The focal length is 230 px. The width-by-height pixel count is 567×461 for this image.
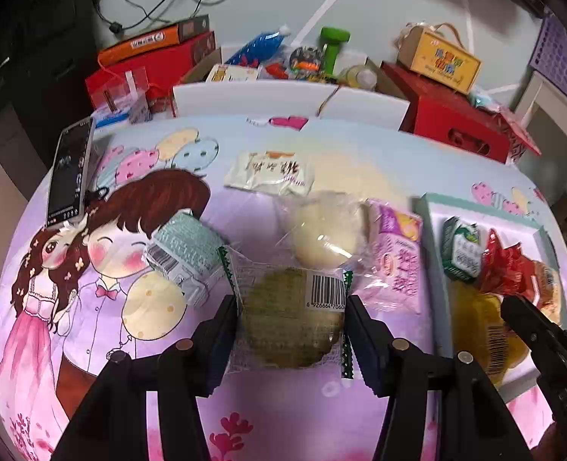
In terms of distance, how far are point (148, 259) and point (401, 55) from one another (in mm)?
718

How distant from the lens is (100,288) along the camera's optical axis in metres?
0.167

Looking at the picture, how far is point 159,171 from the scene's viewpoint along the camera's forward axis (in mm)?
249

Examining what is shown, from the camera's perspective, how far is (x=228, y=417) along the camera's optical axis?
0.415ft

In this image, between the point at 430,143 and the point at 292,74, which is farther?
the point at 292,74

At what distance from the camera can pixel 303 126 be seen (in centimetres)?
30.4

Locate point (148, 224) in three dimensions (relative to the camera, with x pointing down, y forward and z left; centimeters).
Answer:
(-0.7, 20.6, 13.5)

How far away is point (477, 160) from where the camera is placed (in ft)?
1.054

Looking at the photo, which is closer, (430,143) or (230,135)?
(230,135)

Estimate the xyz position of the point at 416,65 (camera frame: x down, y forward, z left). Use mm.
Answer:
(-422, 404, -327)

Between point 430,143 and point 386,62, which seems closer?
point 430,143

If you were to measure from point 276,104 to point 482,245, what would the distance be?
367 mm

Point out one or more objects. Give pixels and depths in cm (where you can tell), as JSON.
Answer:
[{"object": "purple basket", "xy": [559, 56]}, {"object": "pink packet", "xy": [398, 260], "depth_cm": 16.3}, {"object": "phone", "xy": [69, 173]}, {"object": "teal packet", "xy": [185, 249], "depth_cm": 16.8}, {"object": "clear-wrapped green round cake", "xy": [286, 321]}, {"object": "white packet", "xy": [270, 173], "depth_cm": 22.6}]

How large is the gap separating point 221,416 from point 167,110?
1.916 ft

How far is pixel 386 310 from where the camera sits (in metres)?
0.165

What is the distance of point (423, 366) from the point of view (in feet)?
0.188

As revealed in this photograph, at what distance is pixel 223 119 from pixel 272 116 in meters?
0.073

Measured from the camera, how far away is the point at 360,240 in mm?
175
